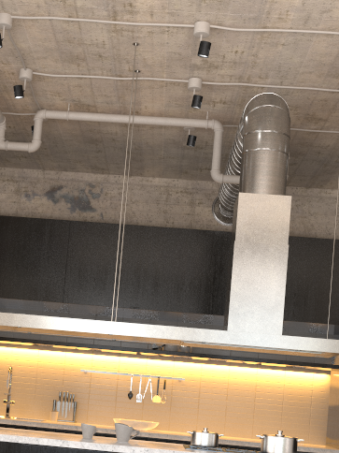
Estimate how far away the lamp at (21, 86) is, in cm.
657.6
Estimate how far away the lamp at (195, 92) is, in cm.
645.3
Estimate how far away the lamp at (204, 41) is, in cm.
550.0
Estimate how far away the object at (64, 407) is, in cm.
921.3
